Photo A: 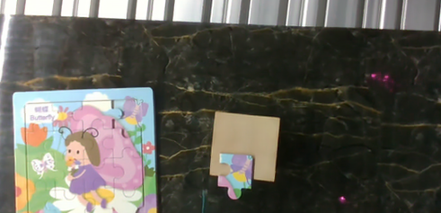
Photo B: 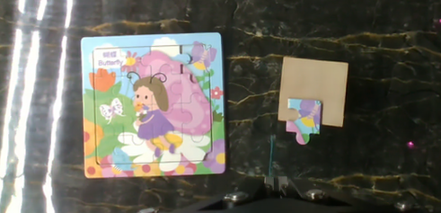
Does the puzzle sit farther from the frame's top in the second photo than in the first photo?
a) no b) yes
a)

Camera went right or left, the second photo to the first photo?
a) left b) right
b)

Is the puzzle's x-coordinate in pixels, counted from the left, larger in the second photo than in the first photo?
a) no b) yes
b)

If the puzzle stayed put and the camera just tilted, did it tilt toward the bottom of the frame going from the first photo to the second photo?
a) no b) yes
b)

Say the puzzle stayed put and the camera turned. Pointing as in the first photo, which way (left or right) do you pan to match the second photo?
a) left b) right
a)

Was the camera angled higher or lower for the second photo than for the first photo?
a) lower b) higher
a)

